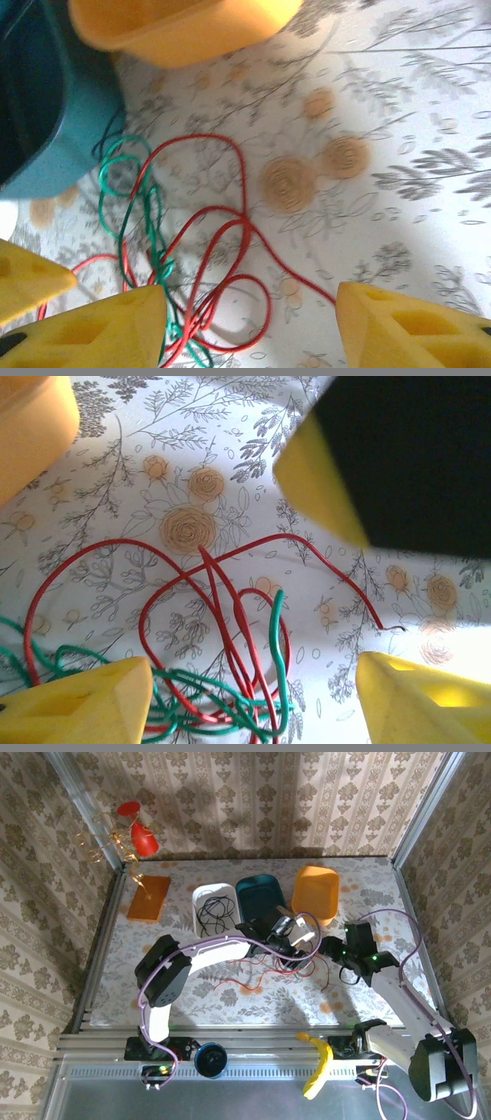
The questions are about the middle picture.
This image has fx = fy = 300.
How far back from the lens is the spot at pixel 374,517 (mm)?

65 millimeters

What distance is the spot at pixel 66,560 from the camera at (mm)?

180 millimeters

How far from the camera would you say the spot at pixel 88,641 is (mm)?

177 millimeters

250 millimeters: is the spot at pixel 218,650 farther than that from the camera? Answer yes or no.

no

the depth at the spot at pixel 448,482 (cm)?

5.3 centimeters

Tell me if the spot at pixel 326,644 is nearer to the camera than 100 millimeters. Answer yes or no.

no

